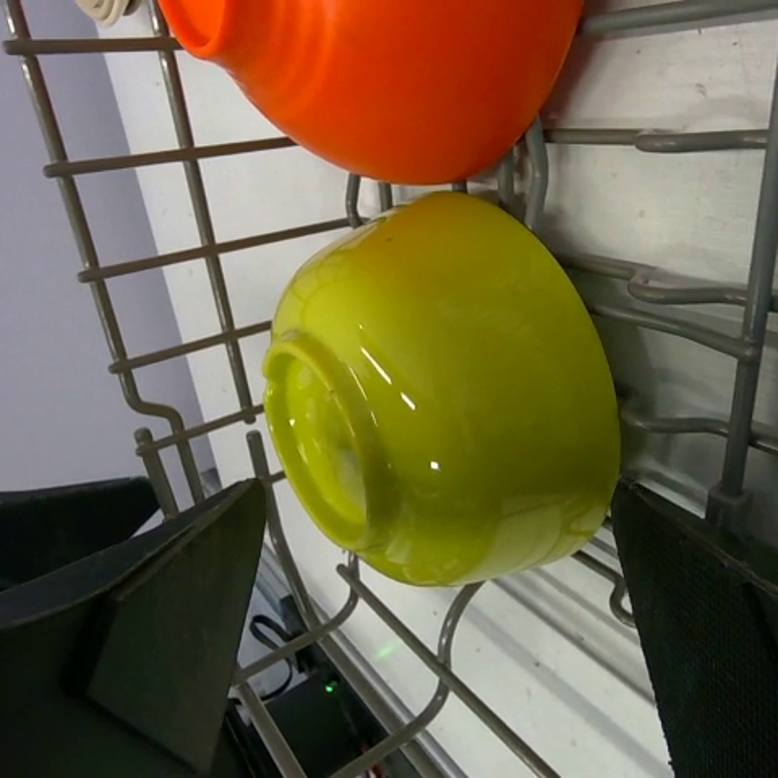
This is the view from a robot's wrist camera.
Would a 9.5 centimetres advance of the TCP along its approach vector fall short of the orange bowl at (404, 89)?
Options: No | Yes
No
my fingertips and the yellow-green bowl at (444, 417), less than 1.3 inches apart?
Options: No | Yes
Yes
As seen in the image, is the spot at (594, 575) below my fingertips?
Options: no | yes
yes
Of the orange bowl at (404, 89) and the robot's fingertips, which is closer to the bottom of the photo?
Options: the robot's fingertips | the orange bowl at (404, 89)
the robot's fingertips
